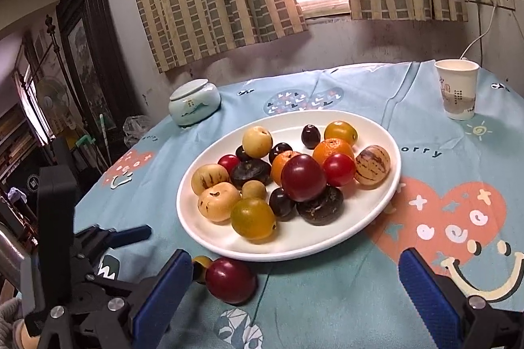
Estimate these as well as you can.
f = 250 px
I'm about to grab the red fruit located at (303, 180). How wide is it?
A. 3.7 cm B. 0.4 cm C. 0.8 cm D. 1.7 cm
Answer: A.
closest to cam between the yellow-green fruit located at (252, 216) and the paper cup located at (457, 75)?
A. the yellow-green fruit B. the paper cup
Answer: A.
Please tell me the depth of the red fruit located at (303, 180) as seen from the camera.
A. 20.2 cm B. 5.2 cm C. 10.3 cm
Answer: A.
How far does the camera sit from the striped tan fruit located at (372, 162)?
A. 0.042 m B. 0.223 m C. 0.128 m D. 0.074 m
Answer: B.
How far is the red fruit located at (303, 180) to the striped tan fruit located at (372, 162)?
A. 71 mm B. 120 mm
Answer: A.
